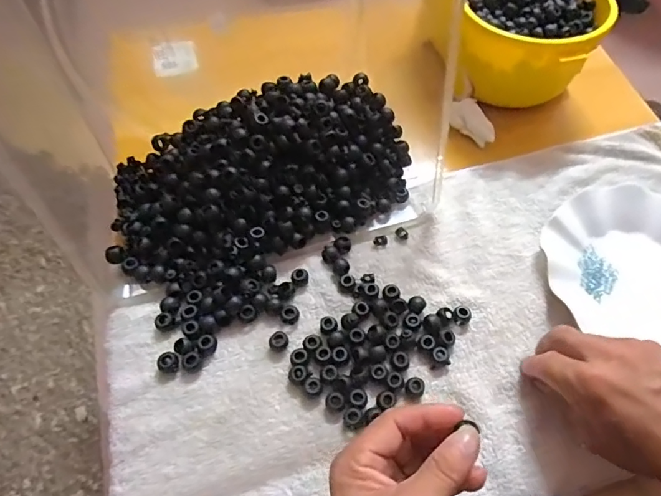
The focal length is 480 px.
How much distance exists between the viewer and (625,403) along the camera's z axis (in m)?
0.283

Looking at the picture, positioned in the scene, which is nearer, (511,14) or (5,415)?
(511,14)

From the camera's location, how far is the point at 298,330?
0.402 meters

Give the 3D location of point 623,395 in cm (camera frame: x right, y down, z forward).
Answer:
(18.2, 9.2, 28.4)

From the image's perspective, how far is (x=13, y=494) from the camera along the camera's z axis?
0.806 metres

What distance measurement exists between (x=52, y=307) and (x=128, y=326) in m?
0.692

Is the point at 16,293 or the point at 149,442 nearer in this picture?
the point at 149,442

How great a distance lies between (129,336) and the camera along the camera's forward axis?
1.323 ft

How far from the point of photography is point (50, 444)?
33.30 inches

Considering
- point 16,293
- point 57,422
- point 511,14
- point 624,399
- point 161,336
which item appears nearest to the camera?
point 624,399

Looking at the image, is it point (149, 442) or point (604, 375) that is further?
point (149, 442)

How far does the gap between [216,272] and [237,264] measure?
18 mm

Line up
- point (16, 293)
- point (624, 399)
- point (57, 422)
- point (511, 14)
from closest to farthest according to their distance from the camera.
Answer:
point (624, 399) → point (511, 14) → point (57, 422) → point (16, 293)

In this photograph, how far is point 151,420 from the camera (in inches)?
14.46

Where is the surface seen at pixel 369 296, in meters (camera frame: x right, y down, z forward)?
(0.034, 0.042, 0.410)

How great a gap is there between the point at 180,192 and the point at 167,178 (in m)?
0.026

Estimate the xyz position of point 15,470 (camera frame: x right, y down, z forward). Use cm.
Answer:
(-50.6, 36.0, 82.5)

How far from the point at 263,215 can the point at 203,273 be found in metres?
0.070

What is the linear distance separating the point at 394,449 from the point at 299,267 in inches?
7.29

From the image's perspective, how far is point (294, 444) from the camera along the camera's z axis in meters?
0.356

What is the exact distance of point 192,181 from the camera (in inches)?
16.60

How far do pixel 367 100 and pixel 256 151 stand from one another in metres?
0.115

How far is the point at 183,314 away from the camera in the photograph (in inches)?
15.93
